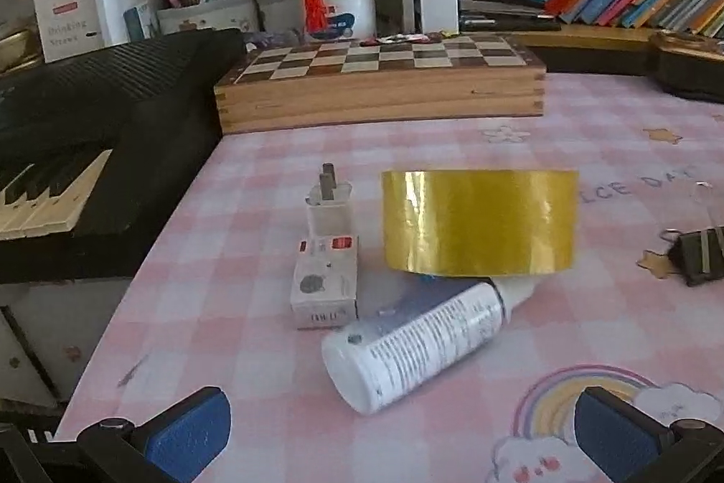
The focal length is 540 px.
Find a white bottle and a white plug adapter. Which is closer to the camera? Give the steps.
White bottle: pixel (415, 343), depth ≈ 19.7 cm
White plug adapter: pixel (328, 211), depth ≈ 28.5 cm
Comparison: 19.7 < 28.5
Answer: white bottle
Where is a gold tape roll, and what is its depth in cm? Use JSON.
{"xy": [478, 223], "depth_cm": 21.4}
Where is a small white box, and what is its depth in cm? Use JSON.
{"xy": [324, 283], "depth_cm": 25.0}
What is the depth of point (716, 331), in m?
0.23
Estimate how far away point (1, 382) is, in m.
0.93
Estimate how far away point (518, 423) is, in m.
0.20
